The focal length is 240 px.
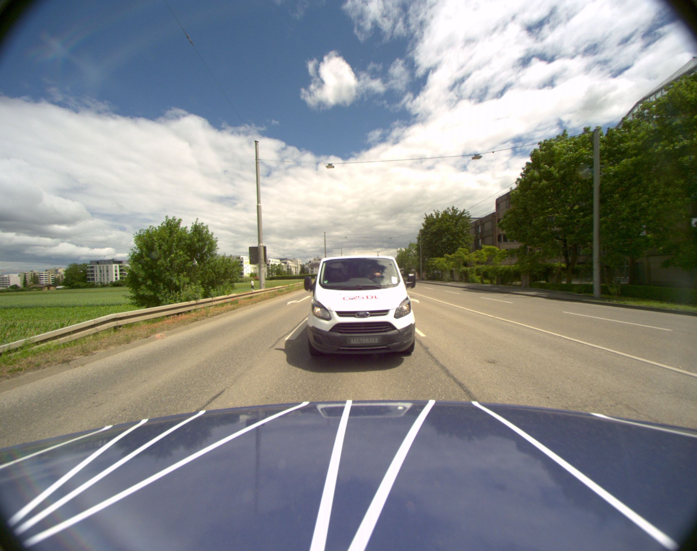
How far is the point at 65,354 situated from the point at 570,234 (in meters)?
25.4

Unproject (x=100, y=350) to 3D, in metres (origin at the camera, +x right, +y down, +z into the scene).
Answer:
(-5.15, 1.50, 5.05)

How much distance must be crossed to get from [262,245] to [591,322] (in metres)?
16.7

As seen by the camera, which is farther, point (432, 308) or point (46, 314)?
point (46, 314)

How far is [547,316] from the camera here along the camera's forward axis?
901cm

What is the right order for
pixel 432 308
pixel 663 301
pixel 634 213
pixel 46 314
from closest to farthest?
pixel 432 308, pixel 634 213, pixel 663 301, pixel 46 314

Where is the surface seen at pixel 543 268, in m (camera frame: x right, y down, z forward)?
(18.74, -0.93, 23.73)

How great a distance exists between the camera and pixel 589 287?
1804 centimetres

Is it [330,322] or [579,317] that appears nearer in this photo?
[330,322]

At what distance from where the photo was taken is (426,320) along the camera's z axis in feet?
27.8

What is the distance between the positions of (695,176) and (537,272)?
31.6 ft

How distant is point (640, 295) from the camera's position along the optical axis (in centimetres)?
1489

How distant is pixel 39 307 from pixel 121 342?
121 ft

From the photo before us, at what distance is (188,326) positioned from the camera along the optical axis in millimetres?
7454

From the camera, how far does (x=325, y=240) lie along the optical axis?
50.7 m

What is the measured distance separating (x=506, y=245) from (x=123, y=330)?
182ft

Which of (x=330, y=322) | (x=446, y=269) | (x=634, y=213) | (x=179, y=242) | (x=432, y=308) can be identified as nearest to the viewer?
(x=330, y=322)

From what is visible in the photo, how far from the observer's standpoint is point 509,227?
22906 millimetres

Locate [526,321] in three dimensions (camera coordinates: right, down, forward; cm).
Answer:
(597, 145, 827)

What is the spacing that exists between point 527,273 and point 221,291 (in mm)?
24986

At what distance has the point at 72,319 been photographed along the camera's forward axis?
59.4 ft

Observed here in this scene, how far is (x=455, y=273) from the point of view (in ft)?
138

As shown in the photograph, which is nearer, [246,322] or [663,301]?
[246,322]
